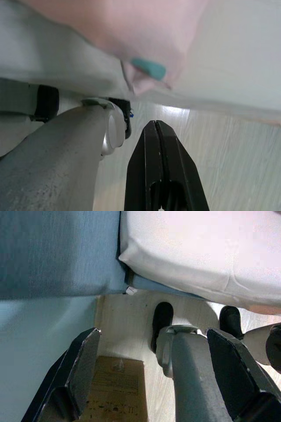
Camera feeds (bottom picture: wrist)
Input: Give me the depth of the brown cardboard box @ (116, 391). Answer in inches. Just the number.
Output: 20.2
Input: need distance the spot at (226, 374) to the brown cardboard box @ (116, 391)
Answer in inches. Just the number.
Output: 18.9
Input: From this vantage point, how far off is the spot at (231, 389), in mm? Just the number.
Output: 81
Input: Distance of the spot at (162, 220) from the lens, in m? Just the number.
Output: 0.247
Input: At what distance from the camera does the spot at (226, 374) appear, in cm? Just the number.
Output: 8.7
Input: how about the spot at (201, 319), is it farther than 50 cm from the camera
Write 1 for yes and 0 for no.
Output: 1
